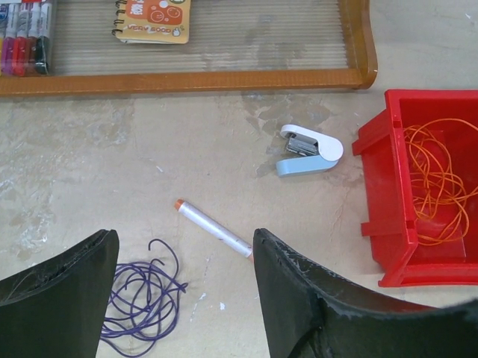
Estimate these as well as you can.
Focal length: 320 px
With col = int(2 * x / width), which index would the pale blue stapler at pixel x=318, y=148 get, column 1 or column 0? Answer: column 1
If you stood where the camera is, facing the same way, which way, right or left, would you turn your head to look straight at the pale blue stapler at pixel x=318, y=148? Answer: right
